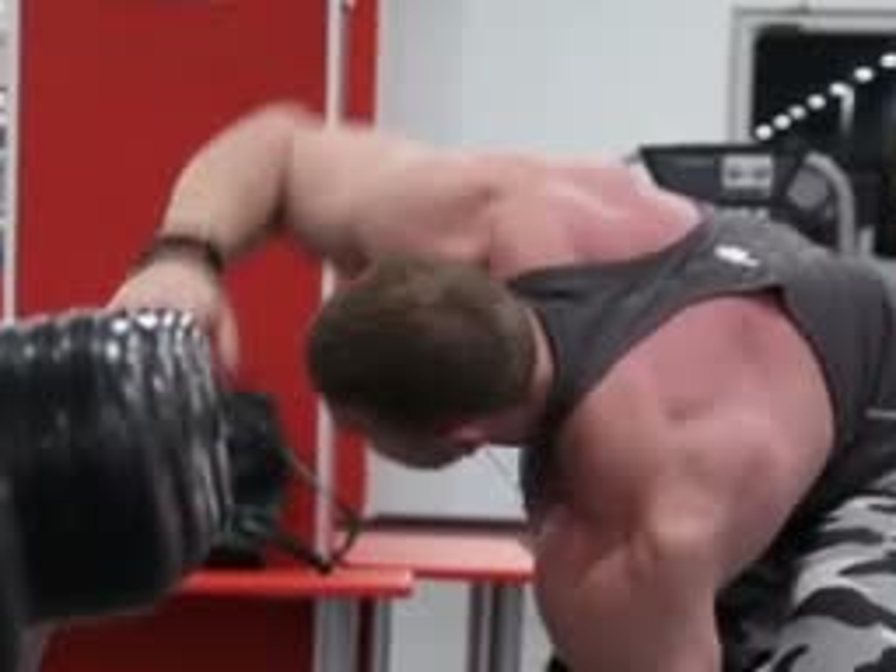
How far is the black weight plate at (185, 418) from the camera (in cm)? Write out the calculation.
Edge pixels: (122, 309), (198, 564)
Actual size ≈ 14.8 cm
Size in the image = √((198 − 122)² + (564 − 309)²) = 266 px
Focal length ≈ 2420 px
Depth = focal length × actual size / size in the image = 2420 × 14.8 / 266 = 134.6 cm
